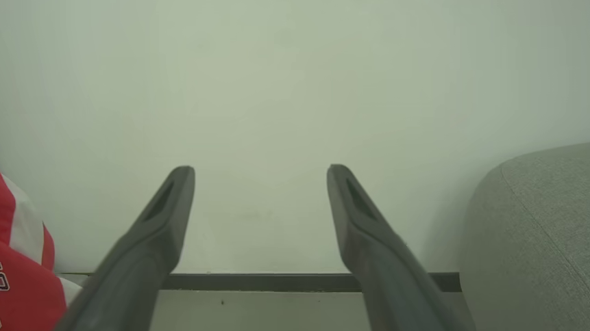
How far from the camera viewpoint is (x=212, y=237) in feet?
2.41

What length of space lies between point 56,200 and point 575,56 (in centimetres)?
103.3

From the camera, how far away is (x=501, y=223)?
0.41m

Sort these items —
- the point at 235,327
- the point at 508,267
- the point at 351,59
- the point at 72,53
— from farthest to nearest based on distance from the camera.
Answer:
the point at 235,327 > the point at 72,53 > the point at 351,59 > the point at 508,267

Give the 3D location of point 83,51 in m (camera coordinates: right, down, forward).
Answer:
(-0.393, -0.213, 0.594)

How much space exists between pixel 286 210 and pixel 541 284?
0.43 meters

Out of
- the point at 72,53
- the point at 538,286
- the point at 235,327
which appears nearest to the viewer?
the point at 538,286

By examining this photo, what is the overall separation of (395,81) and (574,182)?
259 millimetres

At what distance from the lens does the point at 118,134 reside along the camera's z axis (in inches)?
25.98

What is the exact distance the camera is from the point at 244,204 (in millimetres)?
680

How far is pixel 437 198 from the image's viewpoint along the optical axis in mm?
598

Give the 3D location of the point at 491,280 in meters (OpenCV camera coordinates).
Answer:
(0.240, 0.140, 0.418)

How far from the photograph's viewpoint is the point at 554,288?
12.04 inches

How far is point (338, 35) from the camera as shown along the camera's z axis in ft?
1.67

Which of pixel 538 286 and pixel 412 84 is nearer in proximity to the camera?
pixel 538 286

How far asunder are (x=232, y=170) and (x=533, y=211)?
47.2 centimetres

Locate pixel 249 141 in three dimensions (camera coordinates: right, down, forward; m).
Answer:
(-0.083, -0.044, 0.614)

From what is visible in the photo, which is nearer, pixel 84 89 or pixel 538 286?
pixel 538 286

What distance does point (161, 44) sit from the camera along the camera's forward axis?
564 millimetres

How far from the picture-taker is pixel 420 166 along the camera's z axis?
57.7 cm

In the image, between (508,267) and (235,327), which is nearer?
(508,267)

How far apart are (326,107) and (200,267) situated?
0.49 m

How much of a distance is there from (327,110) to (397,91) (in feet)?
0.37
